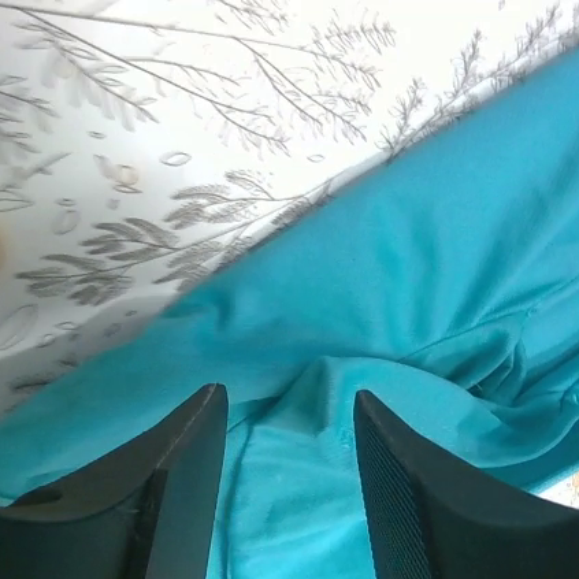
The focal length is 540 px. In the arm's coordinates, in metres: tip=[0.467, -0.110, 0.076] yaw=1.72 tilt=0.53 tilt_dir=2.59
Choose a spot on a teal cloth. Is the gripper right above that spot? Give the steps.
Teal cloth: at (527, 281)
Spot straight below the gripper: (240, 327)
Error right in the image ≈ 0.127 m
Error up in the image ≈ -0.001 m
Image right, in the arm's axes = (cos(yaw), sin(yaw)) = (cos(1.72), sin(1.72)) = (-0.149, 0.989)
Image up, in the arm's axes = (-sin(yaw), cos(yaw)) = (-0.989, -0.149)
Move = error right × image right + error up × image up = 0.127 × (-0.149, 0.989) + (-0.001) × (-0.989, -0.149) = (-0.018, 0.126) m
Goal = tip + move = (0.467, -0.110) + (-0.018, 0.126) = (0.449, 0.016) m
Length of the move = √((-0.018)² + 0.126²) = 0.127 m
Lined up (within 0.02 m)? 0.127 ≥ 0.02, so no
